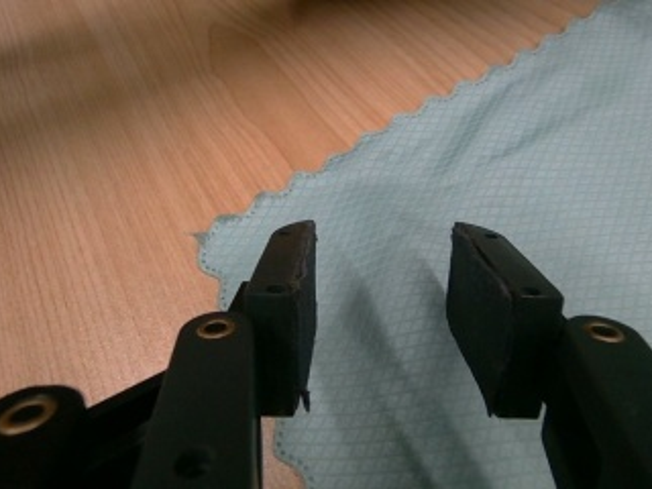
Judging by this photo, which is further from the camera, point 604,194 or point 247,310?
point 604,194

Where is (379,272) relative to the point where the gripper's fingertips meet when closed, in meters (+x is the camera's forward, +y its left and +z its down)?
(0.012, -0.001, -0.001)

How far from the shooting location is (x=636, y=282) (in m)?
0.113

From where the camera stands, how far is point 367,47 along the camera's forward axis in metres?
0.176

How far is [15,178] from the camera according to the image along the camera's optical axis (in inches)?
6.22

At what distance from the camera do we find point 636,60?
0.158 m

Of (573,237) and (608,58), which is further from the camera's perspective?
(608,58)

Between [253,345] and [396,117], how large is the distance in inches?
4.38

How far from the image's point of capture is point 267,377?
0.074 m

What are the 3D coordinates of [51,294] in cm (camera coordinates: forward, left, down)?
(13.2, 8.0, 1.5)

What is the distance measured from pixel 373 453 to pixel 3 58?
0.220m

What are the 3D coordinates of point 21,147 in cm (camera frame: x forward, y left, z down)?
(16.6, 11.1, -3.5)

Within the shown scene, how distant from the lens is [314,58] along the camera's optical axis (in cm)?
17.6

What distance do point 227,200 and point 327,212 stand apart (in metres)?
0.033

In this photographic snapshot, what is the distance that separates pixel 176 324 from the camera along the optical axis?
4.81 inches

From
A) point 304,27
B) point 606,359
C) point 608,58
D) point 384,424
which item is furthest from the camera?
point 304,27

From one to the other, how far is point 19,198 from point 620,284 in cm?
18.8

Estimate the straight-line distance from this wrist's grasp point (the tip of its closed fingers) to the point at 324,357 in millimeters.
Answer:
25

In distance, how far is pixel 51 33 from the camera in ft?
0.666

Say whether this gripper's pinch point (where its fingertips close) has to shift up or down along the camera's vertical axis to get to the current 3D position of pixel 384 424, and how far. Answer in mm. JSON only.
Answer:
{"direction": "down", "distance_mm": 34}

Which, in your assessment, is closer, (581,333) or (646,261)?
(581,333)

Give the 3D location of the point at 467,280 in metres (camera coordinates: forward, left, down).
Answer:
(0.088, -0.029, 0.007)

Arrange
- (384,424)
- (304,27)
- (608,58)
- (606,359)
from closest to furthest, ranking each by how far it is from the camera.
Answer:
1. (606,359)
2. (384,424)
3. (608,58)
4. (304,27)

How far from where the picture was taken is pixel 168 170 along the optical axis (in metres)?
0.152

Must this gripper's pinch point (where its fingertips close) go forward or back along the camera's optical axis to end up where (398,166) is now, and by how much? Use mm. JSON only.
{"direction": "forward", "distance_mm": 31}

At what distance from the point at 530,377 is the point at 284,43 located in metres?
0.161

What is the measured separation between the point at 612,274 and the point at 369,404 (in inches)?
2.91
